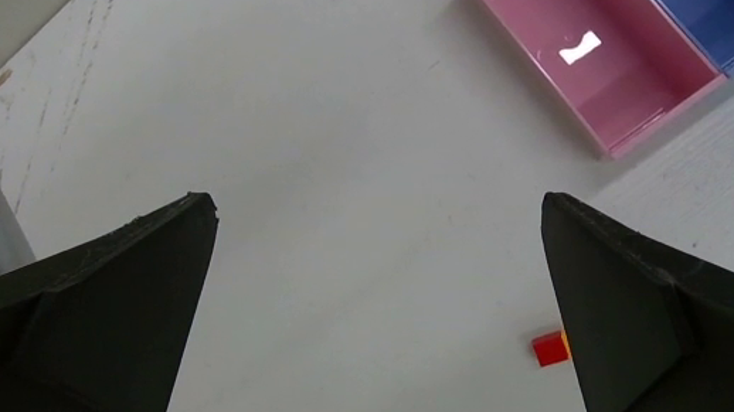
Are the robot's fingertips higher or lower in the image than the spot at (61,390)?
higher
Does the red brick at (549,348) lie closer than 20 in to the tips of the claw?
yes
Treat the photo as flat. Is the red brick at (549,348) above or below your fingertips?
below
